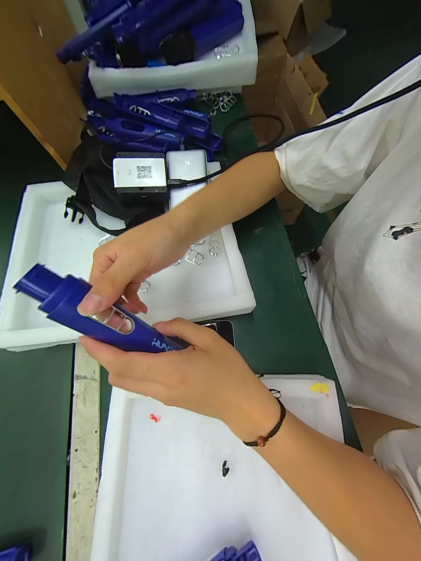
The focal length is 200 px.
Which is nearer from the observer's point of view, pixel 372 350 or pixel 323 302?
pixel 372 350

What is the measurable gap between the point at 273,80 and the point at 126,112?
74.8cm

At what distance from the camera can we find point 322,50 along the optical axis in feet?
5.898

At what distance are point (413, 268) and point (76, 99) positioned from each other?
2.427ft

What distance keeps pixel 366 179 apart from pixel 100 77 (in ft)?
1.875

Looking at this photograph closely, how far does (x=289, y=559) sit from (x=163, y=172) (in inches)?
20.93

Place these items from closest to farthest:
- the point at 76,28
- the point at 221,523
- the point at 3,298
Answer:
the point at 221,523 < the point at 3,298 < the point at 76,28

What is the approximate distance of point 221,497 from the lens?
0.805 feet

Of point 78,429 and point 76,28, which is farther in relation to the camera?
point 76,28

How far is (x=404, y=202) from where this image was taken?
23.1 centimetres

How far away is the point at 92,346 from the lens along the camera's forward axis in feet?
0.581

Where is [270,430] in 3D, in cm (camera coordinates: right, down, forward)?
(5.6, 13.9, 19.1)

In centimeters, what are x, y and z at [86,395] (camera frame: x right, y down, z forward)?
(-18.4, 17.2, 30.5)

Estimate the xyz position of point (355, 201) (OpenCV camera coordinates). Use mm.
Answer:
(208, -113, 294)

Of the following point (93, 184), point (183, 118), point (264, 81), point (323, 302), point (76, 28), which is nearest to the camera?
point (93, 184)

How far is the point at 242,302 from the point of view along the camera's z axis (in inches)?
11.47

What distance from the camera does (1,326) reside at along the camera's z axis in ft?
0.907

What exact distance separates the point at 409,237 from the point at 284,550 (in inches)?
15.36

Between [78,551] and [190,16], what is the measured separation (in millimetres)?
888

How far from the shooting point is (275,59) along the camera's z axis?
0.777 m

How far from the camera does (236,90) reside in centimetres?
49.2

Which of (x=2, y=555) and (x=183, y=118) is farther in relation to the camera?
(x=183, y=118)

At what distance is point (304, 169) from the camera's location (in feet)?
0.978
